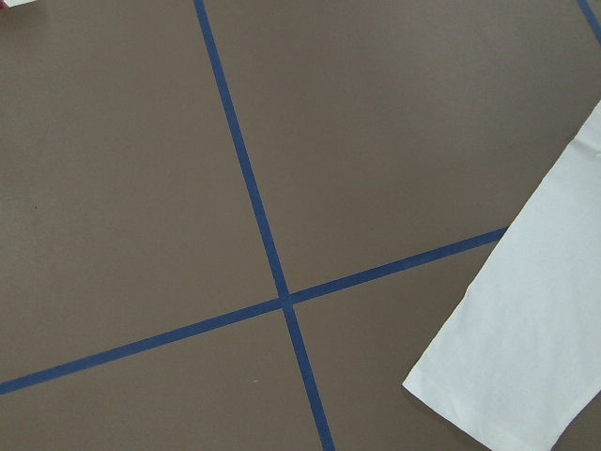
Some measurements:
Input: Tell me the distance from the camera to point x=425, y=410. [cm] Tell me briefly.
Output: It's 38.3 centimetres away.
Input: Does the gap between the lens and point x=292, y=162 exceed 70 centimetres?
Output: Nope
Input: Tell me the distance from the camera to point x=46, y=435. [cm] Tell me briefly.
Output: Close to 38.3 centimetres.
Input: Quick one: depth of point x=560, y=175 in cm? Tell me briefly.
Output: Depth: 42.8 centimetres.
